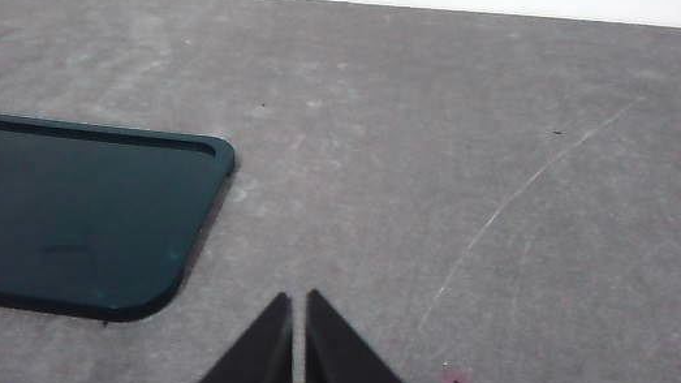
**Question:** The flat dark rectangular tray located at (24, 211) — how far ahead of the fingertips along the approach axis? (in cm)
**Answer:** 19.8 centimeters.

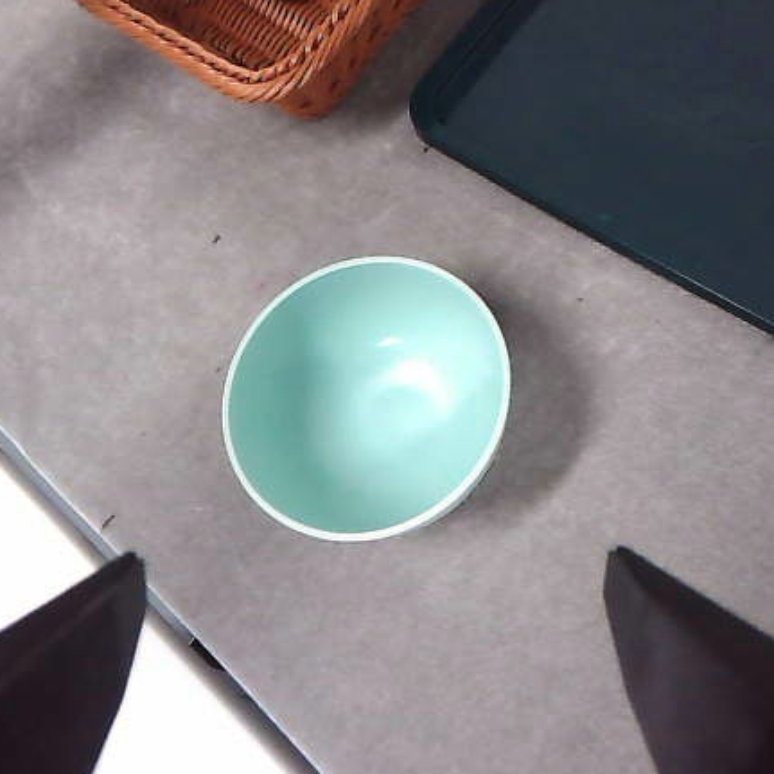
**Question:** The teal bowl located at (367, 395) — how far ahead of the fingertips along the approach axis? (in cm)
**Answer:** 24.9 centimeters.

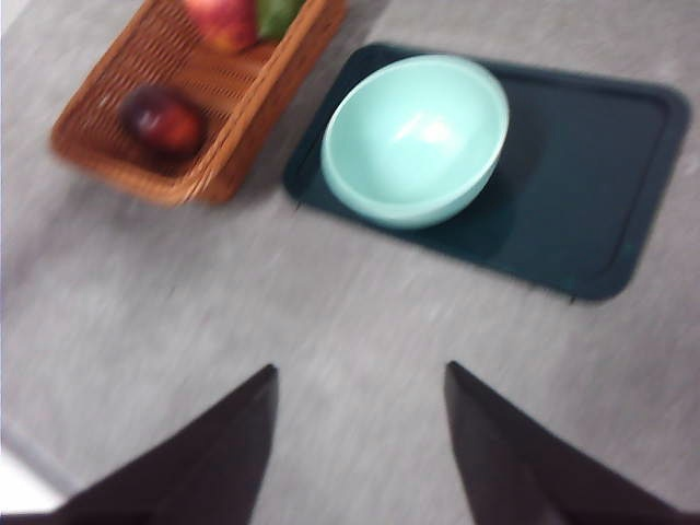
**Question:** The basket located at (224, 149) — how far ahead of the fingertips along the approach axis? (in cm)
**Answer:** 26.8 centimeters.

